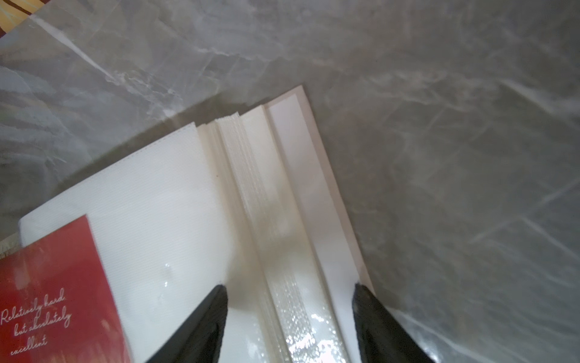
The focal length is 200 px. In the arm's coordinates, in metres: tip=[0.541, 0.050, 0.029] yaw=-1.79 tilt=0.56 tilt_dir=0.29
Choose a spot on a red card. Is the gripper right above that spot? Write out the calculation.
Red card: pixel (59, 318)
Where the gripper would land: (295, 287)
Error right in the image ~ -0.148 m
Error up in the image ~ -0.030 m
Image right, in the arm's axes = (cos(yaw), sin(yaw)) = (cos(-1.79), sin(-1.79)) = (-0.217, -0.976)
Image up, in the arm's axes = (-sin(yaw), cos(yaw)) = (0.976, -0.217)
Move = error right * image right + error up * image up = -0.148 * (-0.217, -0.976) + (-0.030) * (0.976, -0.217) = (0.003, 0.151) m
Target = tip + move = (0.541, 0.050) + (0.003, 0.151) = (0.544, 0.201) m
Distance to move = sqrt(0.003**2 + 0.151**2) = 0.151 m
Lined up (within 0.02 m)? 0.151 >= 0.02, so no
